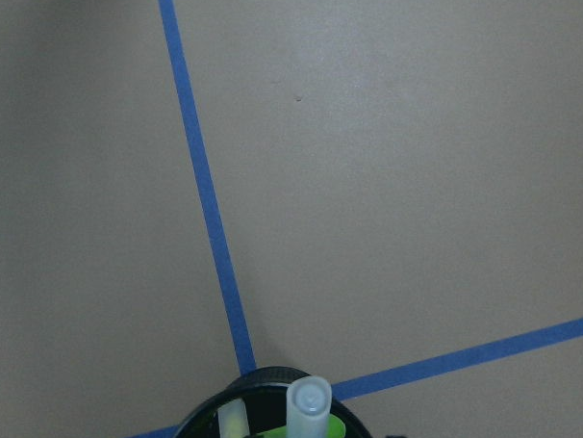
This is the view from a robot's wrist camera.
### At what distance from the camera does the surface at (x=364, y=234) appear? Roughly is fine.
Depth: 280 mm.

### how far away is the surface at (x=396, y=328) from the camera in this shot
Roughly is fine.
The depth is 268 mm.

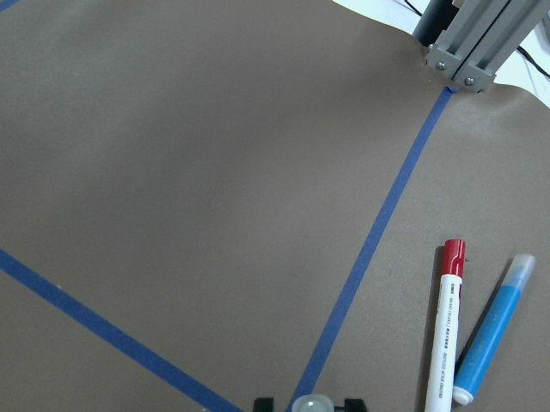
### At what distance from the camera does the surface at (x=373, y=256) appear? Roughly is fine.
Depth: 308 mm.

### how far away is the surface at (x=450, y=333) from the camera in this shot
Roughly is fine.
The depth is 277 mm.

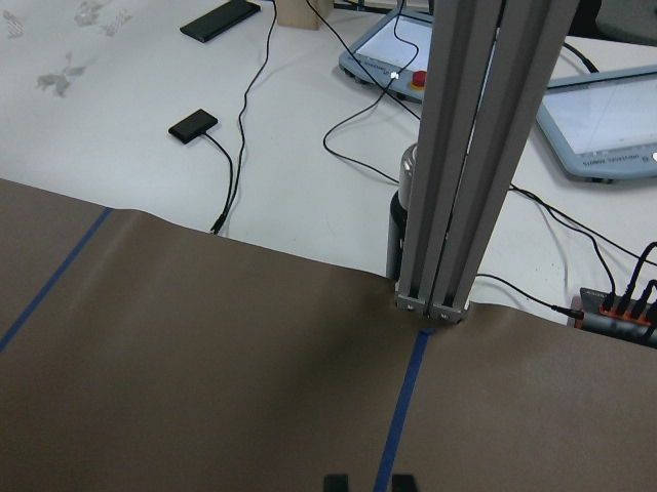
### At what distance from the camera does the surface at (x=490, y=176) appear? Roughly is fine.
Depth: 294 mm.

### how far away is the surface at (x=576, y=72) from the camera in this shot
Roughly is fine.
The depth is 716 mm.

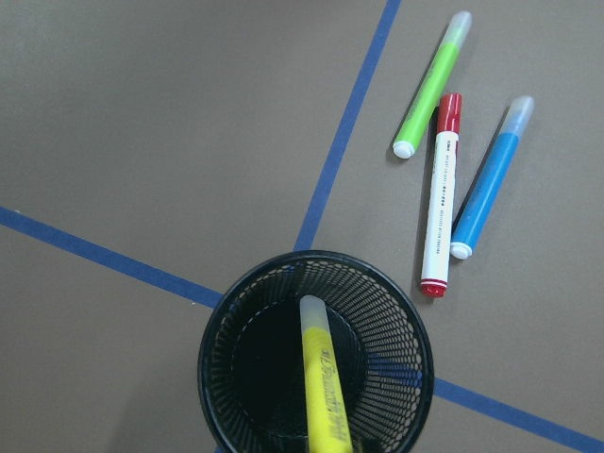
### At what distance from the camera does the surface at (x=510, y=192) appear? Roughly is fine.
Depth: 303 mm.

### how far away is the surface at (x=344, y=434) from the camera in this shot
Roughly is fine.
The depth is 155 mm.

